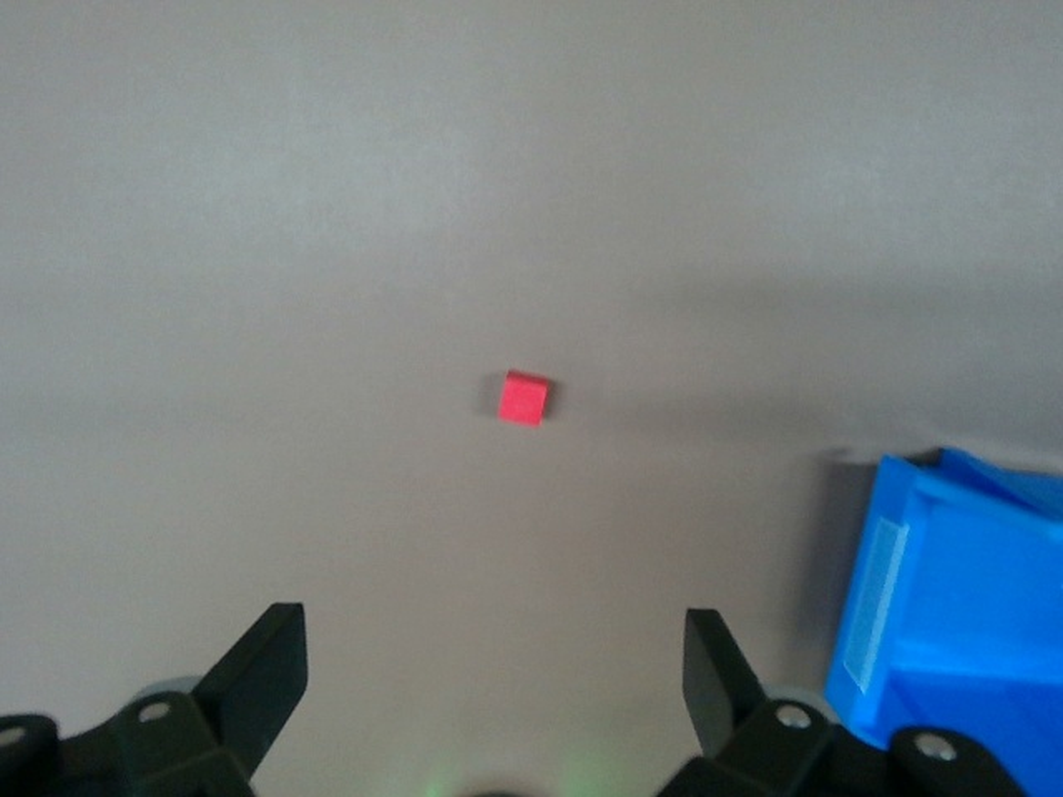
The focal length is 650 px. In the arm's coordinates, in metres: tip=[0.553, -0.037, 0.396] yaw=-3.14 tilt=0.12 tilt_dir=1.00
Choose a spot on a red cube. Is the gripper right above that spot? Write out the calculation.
Red cube: at (522, 405)
Where the gripper would land: (555, 390)
Error right in the image ≈ -0.026 m
Error up in the image ≈ -0.008 m
Image right, in the arm's axes = (cos(yaw), sin(yaw)) = (cos(-3.14), sin(-3.14)) = (-1.000, -0.002)
Image up, in the arm's axes = (-sin(yaw), cos(yaw)) = (0.002, -1.000)
Move = error right × image right + error up × image up = -0.026 × (-1.000, -0.002) + (-0.008) × (0.002, -1.000) = (0.026, 0.008) m
New position = tip + move = (0.553, -0.037) + (0.026, 0.008) = (0.579, -0.029) m
Length of the move = √(0.026² + 0.008²) = 0.027 m
Lined up (within 0.02 m)? 0.027 ≥ 0.02, so no
